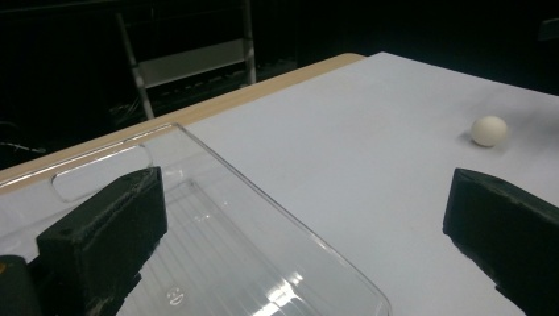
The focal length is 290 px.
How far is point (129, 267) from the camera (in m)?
0.07
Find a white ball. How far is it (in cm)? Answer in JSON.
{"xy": [489, 125], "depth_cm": 36.7}
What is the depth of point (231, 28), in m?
1.91
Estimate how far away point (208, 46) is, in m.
1.84
